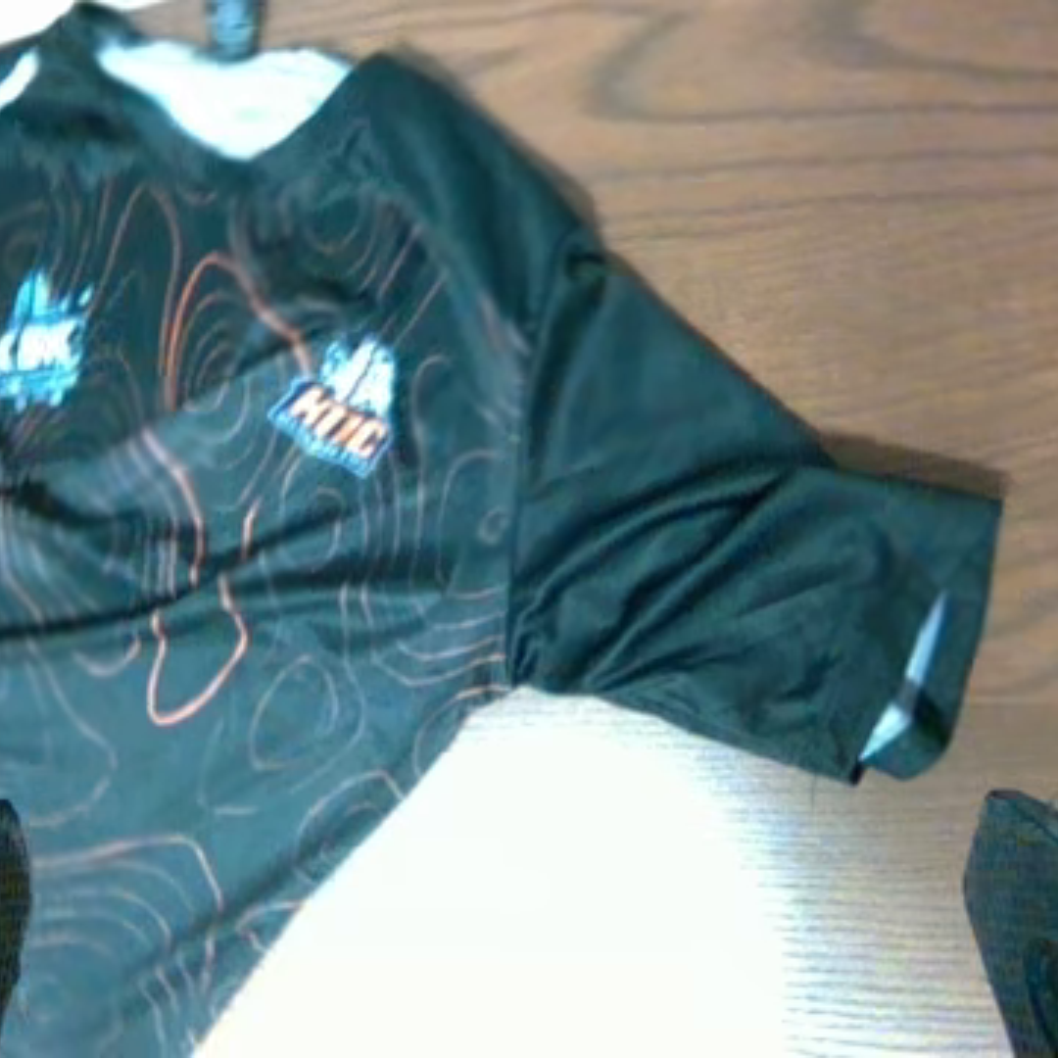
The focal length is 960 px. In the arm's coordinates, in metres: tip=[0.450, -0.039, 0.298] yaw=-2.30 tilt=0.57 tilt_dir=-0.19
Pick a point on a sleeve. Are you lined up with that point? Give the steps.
Sleeve: pixel (750, 586)
Where the gripper would land: (732, 649)
Error right in the picture ≈ 0.008 m
Error up in the picture ≈ 0.026 m
Picture right, in the arm's axes = (cos(yaw), sin(yaw)) = (cos(-2.30), sin(-2.30)) = (-0.666, -0.746)
Picture up, in the arm's axes = (-sin(yaw), cos(yaw)) = (0.746, -0.666)
Move = error right * picture right + error up * picture up = 0.008 * (-0.666, -0.746) + 0.026 * (0.746, -0.666) = (0.014, -0.023) m
Target = tip + move = (0.450, -0.039) + (0.014, -0.023) = (0.464, -0.062) m
Distance to move = sqrt(0.014^2 + (-0.023)^2) = 0.027 m
Lined up (within 0.02 m)? 0.027 >= 0.02, so no
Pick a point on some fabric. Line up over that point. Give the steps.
Fabric: pixel (227, 456)
Where the gripper would land: (732, 649)
Error right in the picture ≈ -0.241 m
Error up in the picture ≈ 0.086 m
Picture right, in the arm's axes = (cos(yaw), sin(yaw)) = (cos(-2.30), sin(-2.30)) = (-0.666, -0.746)
Picture up, in the arm's axes = (-sin(yaw), cos(yaw)) = (0.746, -0.666)
Move = error right * picture right + error up * picture up = -0.241 * (-0.666, -0.746) + 0.086 * (0.746, -0.666) = (0.225, 0.123) m
Target = tip + move = (0.450, -0.039) + (0.225, 0.123) = (0.675, 0.084) m
Distance to move = sqrt(0.225^2 + 0.123^2) = 0.256 m
Lined up before the move (within 0.02 m)? 0.256 >= 0.02, so no
